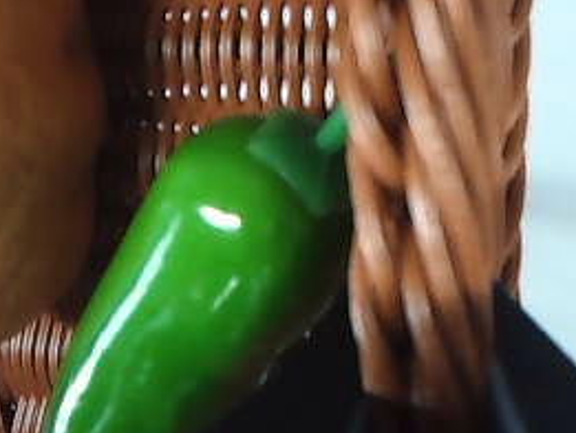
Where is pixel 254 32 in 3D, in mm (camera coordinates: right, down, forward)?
(-7, -36, 192)

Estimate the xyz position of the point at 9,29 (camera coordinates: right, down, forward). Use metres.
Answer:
(-0.051, -0.035, 0.192)

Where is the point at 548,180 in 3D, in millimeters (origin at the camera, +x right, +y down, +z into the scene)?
(80, -11, 300)

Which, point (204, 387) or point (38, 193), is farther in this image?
point (38, 193)

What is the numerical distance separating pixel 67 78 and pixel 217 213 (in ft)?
0.267

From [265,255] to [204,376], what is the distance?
1.9cm

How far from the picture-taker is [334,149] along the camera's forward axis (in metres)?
0.139

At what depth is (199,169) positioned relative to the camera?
0.138 meters

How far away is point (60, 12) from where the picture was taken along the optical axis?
203 mm

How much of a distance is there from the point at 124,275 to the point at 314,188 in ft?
0.099

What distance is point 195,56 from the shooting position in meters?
0.203

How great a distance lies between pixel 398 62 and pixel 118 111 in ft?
0.436

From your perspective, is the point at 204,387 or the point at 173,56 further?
the point at 173,56

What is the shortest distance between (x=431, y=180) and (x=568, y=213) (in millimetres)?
210

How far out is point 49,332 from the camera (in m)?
0.236

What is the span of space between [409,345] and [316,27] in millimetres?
93

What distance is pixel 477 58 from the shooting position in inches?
3.75

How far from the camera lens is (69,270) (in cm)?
21.6

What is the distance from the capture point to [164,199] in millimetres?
141

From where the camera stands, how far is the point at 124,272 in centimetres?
14.6
